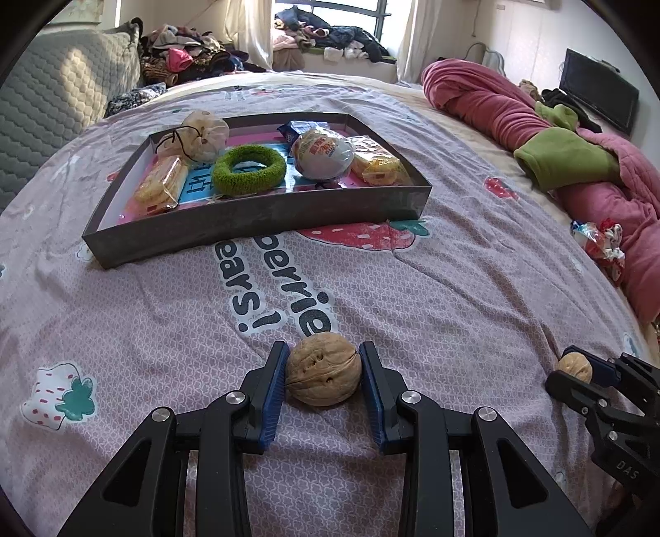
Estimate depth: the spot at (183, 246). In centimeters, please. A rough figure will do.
Approximately 17cm.

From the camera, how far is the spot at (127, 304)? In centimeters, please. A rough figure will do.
Approximately 13cm.

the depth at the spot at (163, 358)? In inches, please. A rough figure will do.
Approximately 4in.

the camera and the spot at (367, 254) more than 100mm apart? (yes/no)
Yes.

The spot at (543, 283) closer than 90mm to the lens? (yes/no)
No.

